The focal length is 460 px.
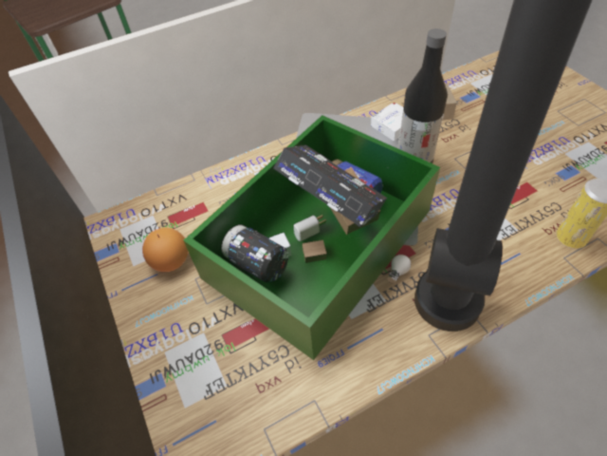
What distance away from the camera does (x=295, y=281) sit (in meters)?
0.824

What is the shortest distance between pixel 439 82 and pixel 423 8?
73.2 cm

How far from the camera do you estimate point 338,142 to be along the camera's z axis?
36.66 inches

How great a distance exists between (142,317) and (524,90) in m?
0.674

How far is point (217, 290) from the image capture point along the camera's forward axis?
821 millimetres

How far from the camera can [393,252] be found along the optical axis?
82.5 centimetres

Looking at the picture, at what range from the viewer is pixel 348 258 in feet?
2.779

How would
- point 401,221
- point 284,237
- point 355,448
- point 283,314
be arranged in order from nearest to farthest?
point 283,314 → point 401,221 → point 284,237 → point 355,448

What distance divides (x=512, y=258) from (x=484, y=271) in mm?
230

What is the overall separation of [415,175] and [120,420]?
61.6 centimetres

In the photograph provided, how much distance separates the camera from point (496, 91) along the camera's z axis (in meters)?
0.479

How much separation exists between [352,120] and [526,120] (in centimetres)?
63.8

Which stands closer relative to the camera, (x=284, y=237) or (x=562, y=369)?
(x=284, y=237)

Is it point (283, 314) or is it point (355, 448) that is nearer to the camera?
point (283, 314)

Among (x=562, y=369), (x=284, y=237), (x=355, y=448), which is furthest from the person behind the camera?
(x=562, y=369)

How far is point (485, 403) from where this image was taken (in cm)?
137.3

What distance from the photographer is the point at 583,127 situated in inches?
40.50

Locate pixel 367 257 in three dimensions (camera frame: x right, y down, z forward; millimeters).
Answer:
(99, 46, 710)

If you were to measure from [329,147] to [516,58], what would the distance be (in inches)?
21.13

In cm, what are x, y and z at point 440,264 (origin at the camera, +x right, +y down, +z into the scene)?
(19.5, 5.2, 65.4)

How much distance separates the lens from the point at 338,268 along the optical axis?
2.743ft

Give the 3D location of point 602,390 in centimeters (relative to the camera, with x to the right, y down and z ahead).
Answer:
(89.3, 48.5, 137.4)

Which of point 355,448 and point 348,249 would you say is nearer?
point 348,249
